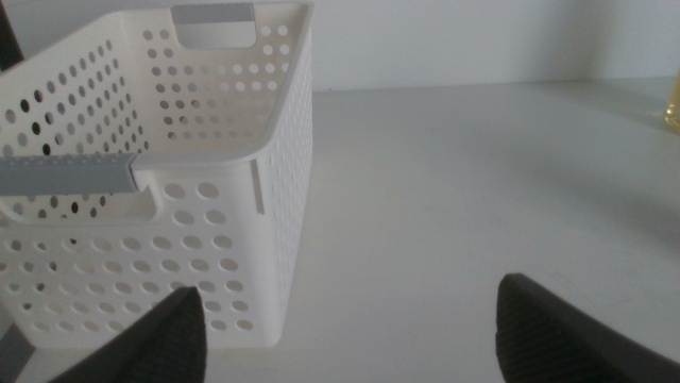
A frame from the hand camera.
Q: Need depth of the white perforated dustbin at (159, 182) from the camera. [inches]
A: 8.3 in.
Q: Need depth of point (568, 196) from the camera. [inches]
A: 15.9 in.
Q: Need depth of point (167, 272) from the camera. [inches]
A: 9.9 in.
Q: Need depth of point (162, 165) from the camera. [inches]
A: 8.0 in.
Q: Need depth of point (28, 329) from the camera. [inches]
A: 11.2 in.
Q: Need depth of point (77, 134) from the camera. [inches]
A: 14.4 in.
